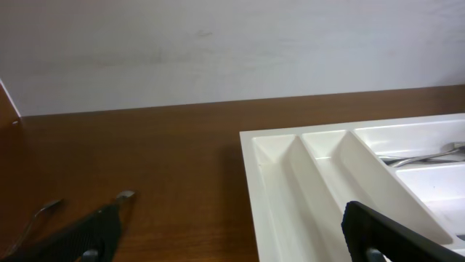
Query: From the tips of the fingers, how far is it to the utensil at (54, 203)?
Result: approximately 14.0 inches
